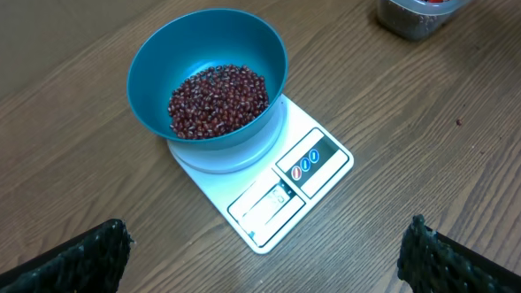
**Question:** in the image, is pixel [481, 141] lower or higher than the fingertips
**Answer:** Pixel [481, 141] is higher in the image.

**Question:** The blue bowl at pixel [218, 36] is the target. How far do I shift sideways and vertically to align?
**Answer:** The lateral and vertical move bringing the gripper in line with the blue bowl at pixel [218, 36] is 0.063 metres to the left and 0.024 metres up.

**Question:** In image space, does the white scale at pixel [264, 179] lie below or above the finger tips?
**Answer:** In the camera image, the white scale at pixel [264, 179] is above the finger tips.

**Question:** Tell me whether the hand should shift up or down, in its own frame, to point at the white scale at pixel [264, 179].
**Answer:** In the tool frame, pointing straight at the white scale at pixel [264, 179] requires the gripper to move down.

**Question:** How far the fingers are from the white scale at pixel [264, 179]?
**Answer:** The white scale at pixel [264, 179] lies roughly 0.226 metres from the fingertips.

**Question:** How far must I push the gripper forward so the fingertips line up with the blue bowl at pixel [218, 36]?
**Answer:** The along-axis distance from the fingertips to the blue bowl at pixel [218, 36] works out to 0.300 metres.

